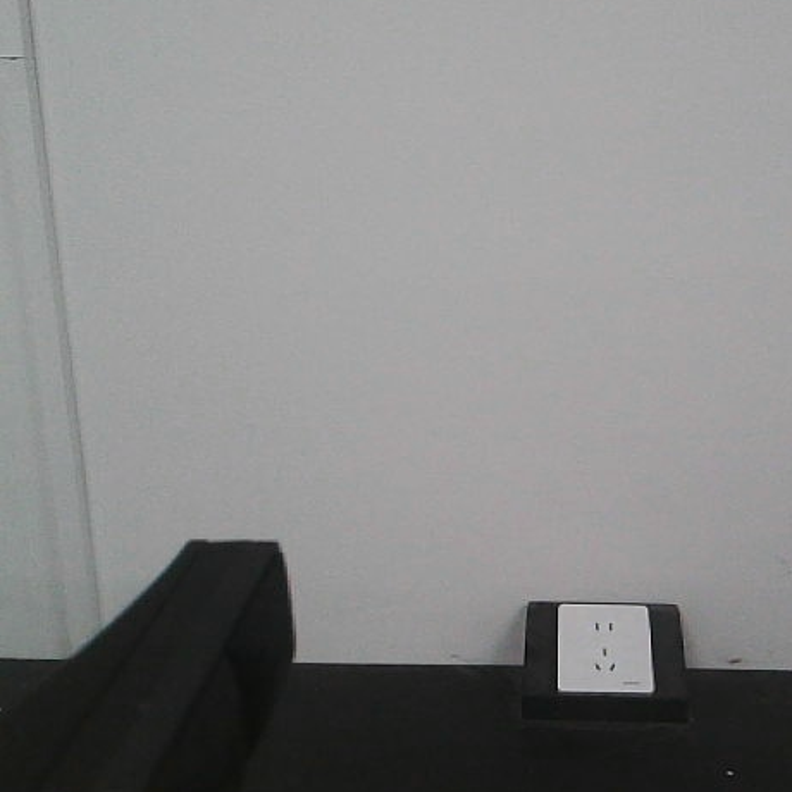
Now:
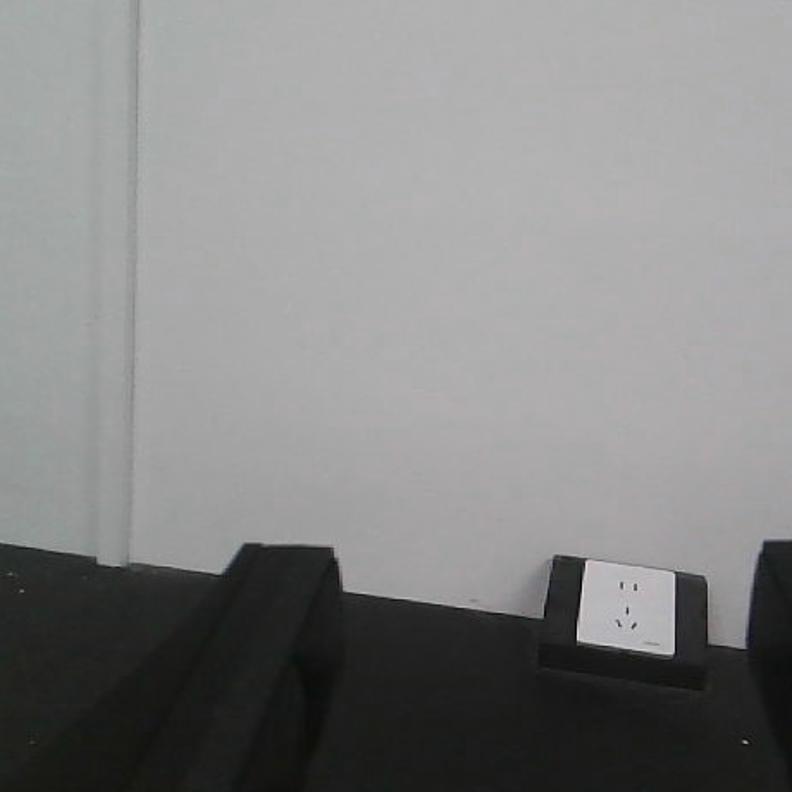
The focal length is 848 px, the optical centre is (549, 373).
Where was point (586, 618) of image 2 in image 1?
[564, 665]
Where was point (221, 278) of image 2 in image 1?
[161, 369]
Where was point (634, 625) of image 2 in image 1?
[612, 666]
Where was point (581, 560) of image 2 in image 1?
[554, 605]
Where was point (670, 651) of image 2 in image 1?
[650, 688]
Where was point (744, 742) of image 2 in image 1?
[729, 773]
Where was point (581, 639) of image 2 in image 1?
[561, 687]
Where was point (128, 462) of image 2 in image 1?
[90, 561]
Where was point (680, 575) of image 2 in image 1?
[653, 608]
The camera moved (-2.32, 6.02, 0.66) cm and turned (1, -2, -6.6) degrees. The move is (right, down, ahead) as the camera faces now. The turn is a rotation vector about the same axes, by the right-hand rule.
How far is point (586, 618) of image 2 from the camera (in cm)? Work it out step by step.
In image 1: (564, 665)
Lens distortion: small
Without the rotation = (564, 665) rotated by (-1, 2, 6.6) degrees = (559, 683)
Shift in y = 683 - 618 = 65 px
Pixels from centre = 683 - 373 = 310 px
Depth = (focal length * move down - pixels from centre * move ahead) / shift = (848 * 6.02 - 310 * 0.66) / 65 = (5104.96 - 204.6) / 65 = 4900.36 / 65 = 75.4 cm
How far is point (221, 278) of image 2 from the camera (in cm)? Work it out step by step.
In image 1: (161, 369)
Lens distortion: small
Without the rotation = (161, 369) rotated by (-1, 2, 6.6) degrees = (198, 342)
Shift in y = 342 - 278 = 64 px
Pixels from centre = 342 - 373 = -31 px
Depth = (focal length * move down - pixels from centre * move ahead) / shift = (848 * 6.02 - (-31) * 0.66) / 64 = (5104.96 - (-20.46)) / 64 = 5125.42 / 64 = 80.1 cm
